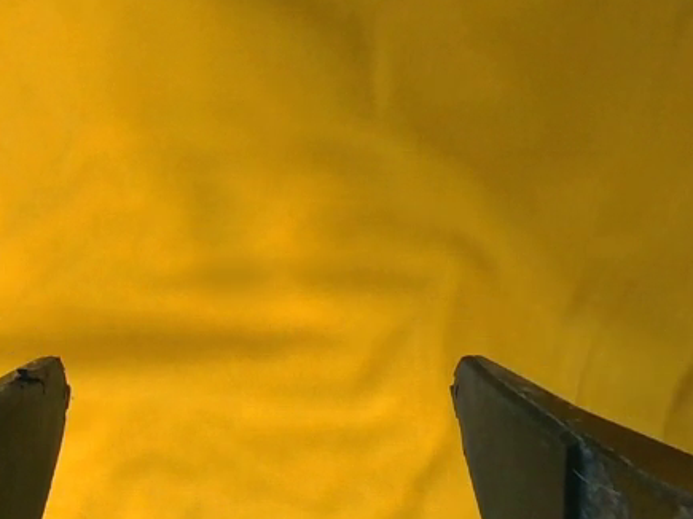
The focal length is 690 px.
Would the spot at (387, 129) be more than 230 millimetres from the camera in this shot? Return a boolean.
False

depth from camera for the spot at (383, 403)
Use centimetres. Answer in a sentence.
The depth of the spot at (383, 403) is 20.7 centimetres.

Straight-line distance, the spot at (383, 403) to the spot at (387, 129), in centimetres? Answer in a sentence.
The distance separating the spot at (383, 403) and the spot at (387, 129) is roughly 8.2 centimetres.

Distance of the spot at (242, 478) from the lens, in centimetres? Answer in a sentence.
The spot at (242, 478) has a depth from the camera of 24.1 centimetres.

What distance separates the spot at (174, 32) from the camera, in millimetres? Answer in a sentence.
From the viewpoint of this photo, the spot at (174, 32) is 185 millimetres away.

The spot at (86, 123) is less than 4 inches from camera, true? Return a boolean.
False

